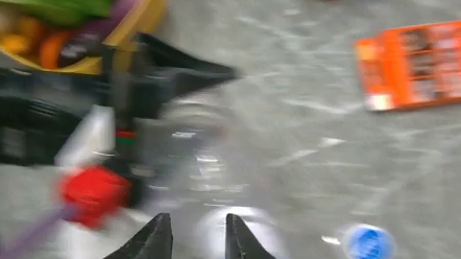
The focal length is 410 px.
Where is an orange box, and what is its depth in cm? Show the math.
Position in the image: (443, 63)
Edge pixels: (438, 23), (449, 102)
Size in the image = sqrt((449 - 438)^2 + (102 - 23)^2) = 80 px
Actual size: about 10.3 cm
Distance = focal length * actual size / size in the image = 410 * 10.3 / 80 = 52.8 cm
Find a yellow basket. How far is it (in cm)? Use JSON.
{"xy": [146, 16], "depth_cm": 45.0}
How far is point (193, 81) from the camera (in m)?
0.250
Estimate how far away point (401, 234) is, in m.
0.497
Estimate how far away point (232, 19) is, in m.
0.527
